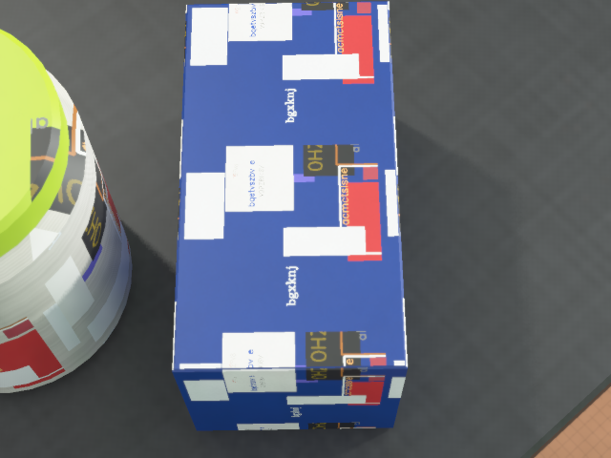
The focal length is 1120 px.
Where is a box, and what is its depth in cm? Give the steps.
Position in the image: (289, 219)
Edges: (178, 217), (399, 214)
Apparent size = √((399 − 178)² + (217 − 214)²) = 221 px
Real size ≈ 6.7 cm
Distance from the camera = focal length × real size ÷ apparent size = 1120 × 6.7 ÷ 221 = 34.0 cm
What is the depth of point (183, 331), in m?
0.326
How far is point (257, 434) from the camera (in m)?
0.385
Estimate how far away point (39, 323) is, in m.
0.343
